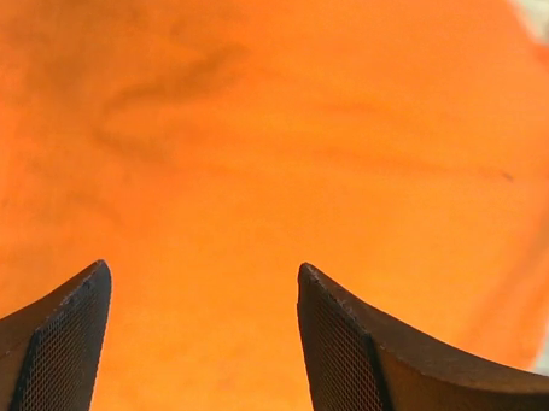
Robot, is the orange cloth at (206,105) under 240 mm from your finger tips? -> Yes.
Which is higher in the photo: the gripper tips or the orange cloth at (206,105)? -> The orange cloth at (206,105).
